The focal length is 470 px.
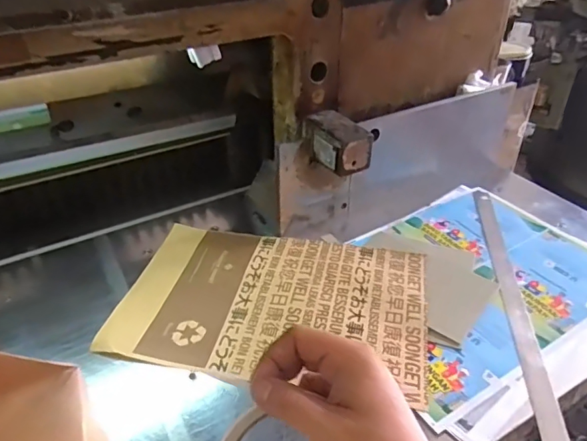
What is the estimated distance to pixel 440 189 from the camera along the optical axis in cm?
89.5

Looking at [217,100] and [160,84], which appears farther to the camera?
[217,100]

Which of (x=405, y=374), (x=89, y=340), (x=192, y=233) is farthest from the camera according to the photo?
(x=192, y=233)

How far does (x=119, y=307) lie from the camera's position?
66.5 centimetres

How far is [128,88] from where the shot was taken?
2.114 ft

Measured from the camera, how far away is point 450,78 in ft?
2.682

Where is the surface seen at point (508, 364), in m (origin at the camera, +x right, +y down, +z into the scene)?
(0.268, 0.179, 0.591)

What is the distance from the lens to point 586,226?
79.7cm

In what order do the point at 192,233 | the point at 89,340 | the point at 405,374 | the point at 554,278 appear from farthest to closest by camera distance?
the point at 192,233, the point at 554,278, the point at 89,340, the point at 405,374

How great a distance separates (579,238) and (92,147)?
2.578ft

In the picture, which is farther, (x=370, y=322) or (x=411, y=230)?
(x=411, y=230)

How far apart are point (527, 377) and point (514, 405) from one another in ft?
0.155

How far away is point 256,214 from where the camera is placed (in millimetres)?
838

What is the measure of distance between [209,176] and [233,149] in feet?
0.443

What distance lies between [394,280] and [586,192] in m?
1.847

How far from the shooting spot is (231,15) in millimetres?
579

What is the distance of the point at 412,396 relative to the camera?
0.551 meters

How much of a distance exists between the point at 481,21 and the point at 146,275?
679 millimetres

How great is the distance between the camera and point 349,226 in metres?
0.840

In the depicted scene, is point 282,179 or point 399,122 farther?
point 399,122

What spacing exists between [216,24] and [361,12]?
224 mm

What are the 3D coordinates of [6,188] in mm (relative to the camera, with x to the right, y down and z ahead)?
(-434, -49, 718)

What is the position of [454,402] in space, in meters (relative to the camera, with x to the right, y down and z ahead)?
(0.187, 0.210, 0.549)
